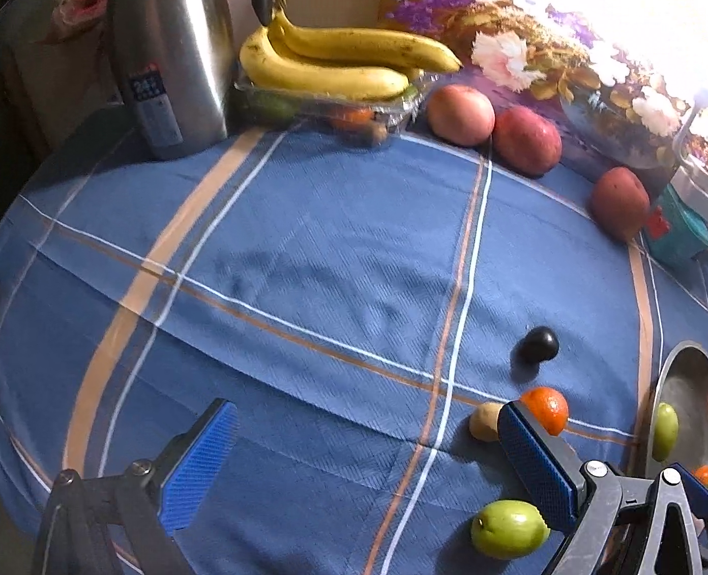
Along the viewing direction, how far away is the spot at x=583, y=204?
26.9cm

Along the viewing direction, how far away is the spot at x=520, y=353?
19.0cm

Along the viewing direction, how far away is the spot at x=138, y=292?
19.3cm

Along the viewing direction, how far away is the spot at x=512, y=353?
19.0cm

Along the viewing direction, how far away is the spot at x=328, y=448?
15.9cm

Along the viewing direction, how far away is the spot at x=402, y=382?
17.8cm

